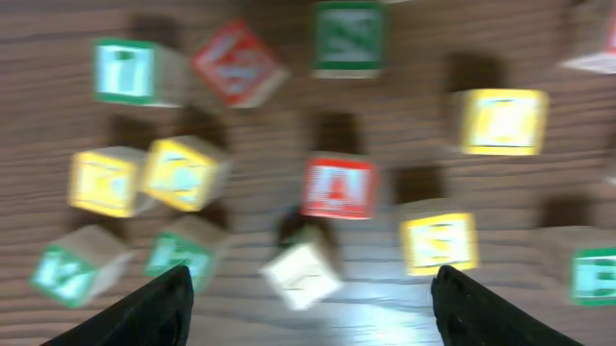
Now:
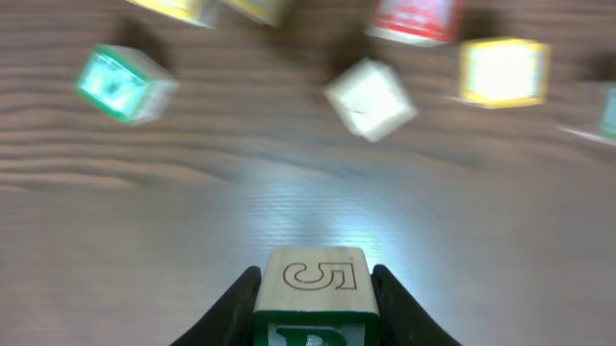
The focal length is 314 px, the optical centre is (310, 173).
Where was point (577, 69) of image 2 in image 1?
[534, 215]
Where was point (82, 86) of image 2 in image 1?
[37, 279]
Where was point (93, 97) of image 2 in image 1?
[46, 288]
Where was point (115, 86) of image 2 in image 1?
[65, 277]
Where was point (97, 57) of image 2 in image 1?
[49, 254]
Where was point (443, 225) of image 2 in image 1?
out of view
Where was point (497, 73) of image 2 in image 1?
[435, 247]
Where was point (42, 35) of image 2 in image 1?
[15, 218]
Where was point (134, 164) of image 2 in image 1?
hidden
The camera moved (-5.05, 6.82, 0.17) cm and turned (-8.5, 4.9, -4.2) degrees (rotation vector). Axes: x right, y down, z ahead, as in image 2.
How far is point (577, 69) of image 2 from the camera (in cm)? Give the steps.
Same point in image 1: (534, 215)
Lens distortion: small
With the camera's turn undone = (534, 215) rotated by (8.5, -4.9, 4.2) degrees = (492, 181)
Shift in y = 181 − 69 = 112 px
Pixels from centre = 181 − 173 = 8 px
Depth = (focal length × move down − pixels from centre × move ahead) ÷ shift = (314 × 6.82 − 8 × 0.17) ÷ 112 = (2141.48 − 1.36) ÷ 112 = 2140.12 ÷ 112 = 19.1 cm
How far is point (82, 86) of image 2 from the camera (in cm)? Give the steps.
Same point in image 1: (37, 279)
Lens distortion: small
With the camera's turn undone = (37, 279) rotated by (8.5, -4.9, 4.2) degrees = (-9, 214)
Shift in y = 214 − 86 = 128 px
Pixels from centre = 214 − 173 = 41 px
Depth = (focal length × move down − pixels from centre × move ahead) ÷ shift = (314 × 6.82 − 41 × 0.17) ÷ 128 = (2141.48 − 6.97) ÷ 128 = 2134.51 ÷ 128 = 16.7 cm
